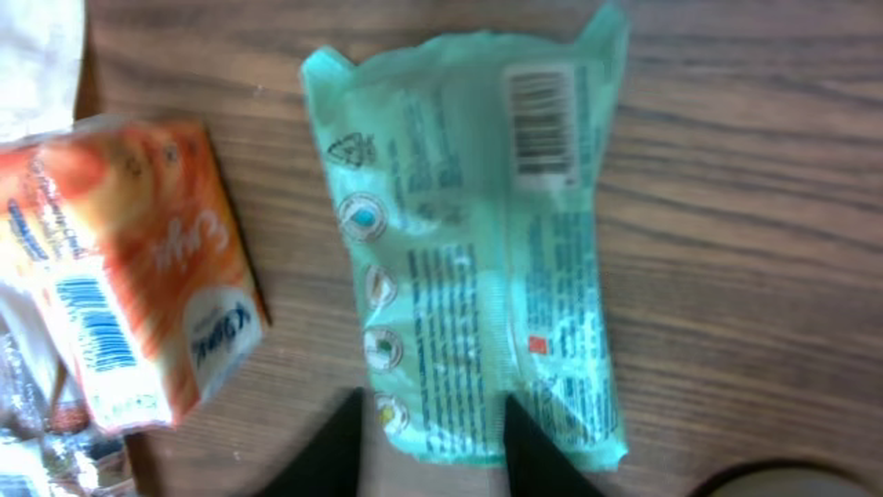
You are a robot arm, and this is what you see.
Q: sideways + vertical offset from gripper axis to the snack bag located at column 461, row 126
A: right: 0.005 metres, up: 0.054 metres
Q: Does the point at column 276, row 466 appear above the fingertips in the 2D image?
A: no
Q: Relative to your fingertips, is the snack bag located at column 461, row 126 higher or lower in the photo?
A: higher
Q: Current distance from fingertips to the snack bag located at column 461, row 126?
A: approximately 0.063 metres
